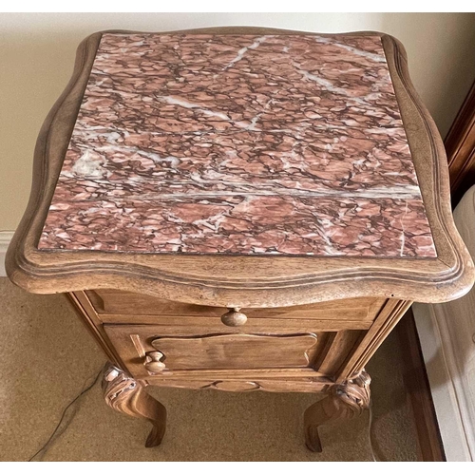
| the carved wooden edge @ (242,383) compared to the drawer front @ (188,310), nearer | The drawer front |
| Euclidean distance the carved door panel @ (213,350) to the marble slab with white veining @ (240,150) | 25 centimetres |
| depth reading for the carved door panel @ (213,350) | 100 centimetres |
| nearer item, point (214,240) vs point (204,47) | Point (214,240) |
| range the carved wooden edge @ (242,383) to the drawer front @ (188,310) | 24 centimetres |
